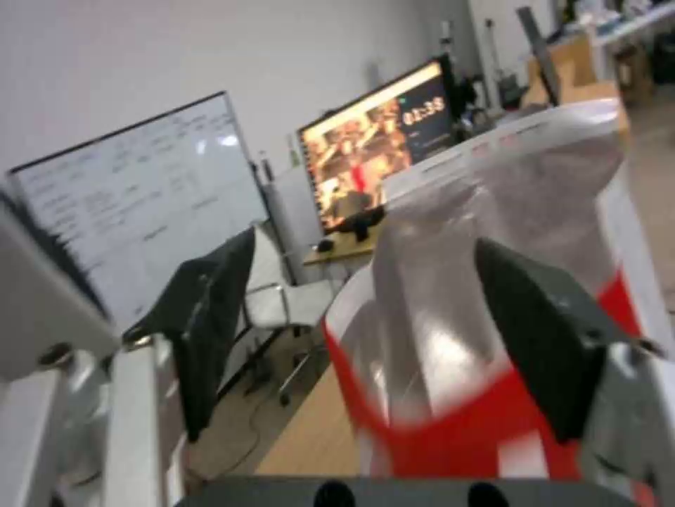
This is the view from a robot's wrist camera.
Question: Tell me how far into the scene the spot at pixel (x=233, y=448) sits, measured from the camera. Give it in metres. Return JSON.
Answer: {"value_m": 2.31}

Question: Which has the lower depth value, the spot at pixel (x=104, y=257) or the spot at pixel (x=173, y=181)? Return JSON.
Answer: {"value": "spot at pixel (x=104, y=257)"}

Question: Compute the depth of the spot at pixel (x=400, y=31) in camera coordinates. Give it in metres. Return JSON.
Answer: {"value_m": 5.65}

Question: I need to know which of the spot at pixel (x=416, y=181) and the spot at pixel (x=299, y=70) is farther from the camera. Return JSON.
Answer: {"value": "spot at pixel (x=299, y=70)"}

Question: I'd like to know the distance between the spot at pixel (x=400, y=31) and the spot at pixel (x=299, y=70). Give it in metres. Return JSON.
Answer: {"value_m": 2.49}

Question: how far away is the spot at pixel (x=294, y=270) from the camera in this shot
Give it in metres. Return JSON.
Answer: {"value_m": 3.54}

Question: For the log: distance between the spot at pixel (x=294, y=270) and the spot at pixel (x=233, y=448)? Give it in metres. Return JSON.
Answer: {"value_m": 1.53}

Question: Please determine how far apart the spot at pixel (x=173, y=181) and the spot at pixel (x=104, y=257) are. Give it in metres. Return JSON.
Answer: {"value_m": 0.69}

